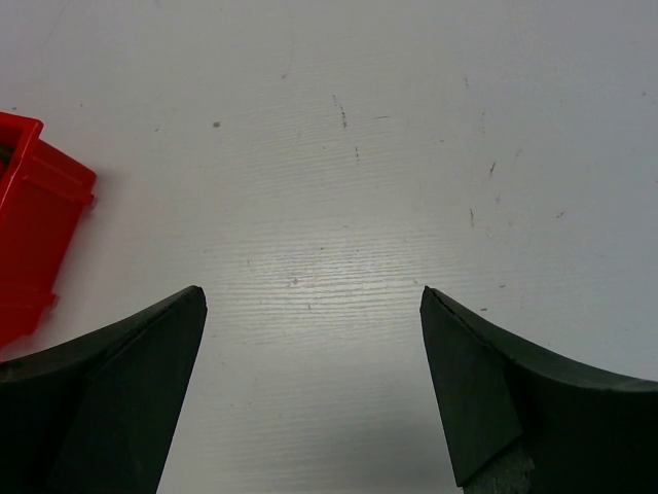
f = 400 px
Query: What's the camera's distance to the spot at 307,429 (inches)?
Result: 11.3 inches
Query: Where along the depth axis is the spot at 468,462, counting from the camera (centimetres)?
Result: 10.0 centimetres
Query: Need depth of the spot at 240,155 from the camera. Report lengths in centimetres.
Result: 34.4 centimetres
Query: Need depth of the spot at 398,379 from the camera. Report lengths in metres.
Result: 0.286 metres
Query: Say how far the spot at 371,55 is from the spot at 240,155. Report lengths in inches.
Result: 5.7 inches
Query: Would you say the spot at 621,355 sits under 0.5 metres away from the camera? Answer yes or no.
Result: Yes
